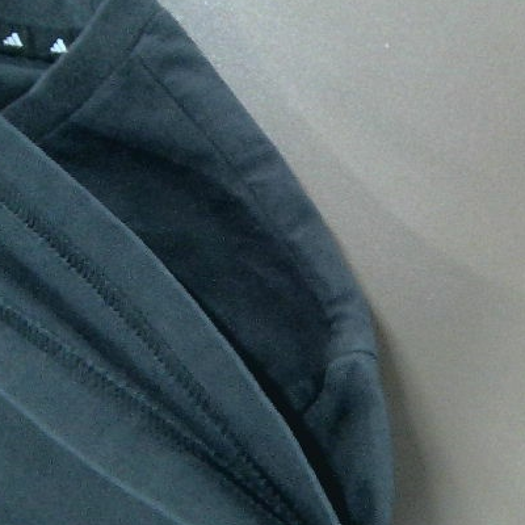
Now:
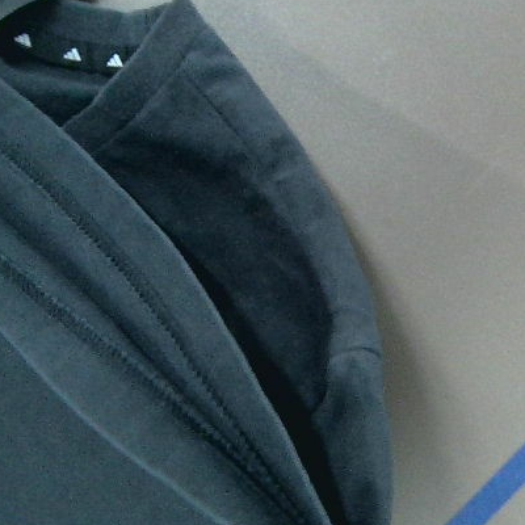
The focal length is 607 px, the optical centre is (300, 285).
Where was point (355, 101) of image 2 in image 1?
[417, 137]
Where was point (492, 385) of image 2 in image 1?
out of view
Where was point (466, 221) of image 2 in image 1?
out of view
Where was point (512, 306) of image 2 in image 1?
out of view
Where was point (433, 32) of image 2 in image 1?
[508, 61]
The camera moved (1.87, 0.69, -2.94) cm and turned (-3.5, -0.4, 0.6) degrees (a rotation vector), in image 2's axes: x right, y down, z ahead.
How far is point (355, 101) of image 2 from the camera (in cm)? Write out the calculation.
Match in image 1: (417, 137)
Lens distortion: small
Without the rotation = (417, 137) rotated by (3.5, 0.4, -0.6) degrees = (422, 96)
Shift in x = 422 - 355 = 67 px
Pixels from centre = 422 - 300 = 122 px
Depth = (focal length * move right - pixels from centre * move ahead) / shift = (607 * 1.87 - 122 * (-2.94)) / 67 = (1135.09 - (-358.68)) / 67 = 1493.77 / 67 = 22.3 cm
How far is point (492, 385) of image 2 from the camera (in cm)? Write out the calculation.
Match in image 1: out of view, so can't triangulate
Depth ~ 22.2 cm
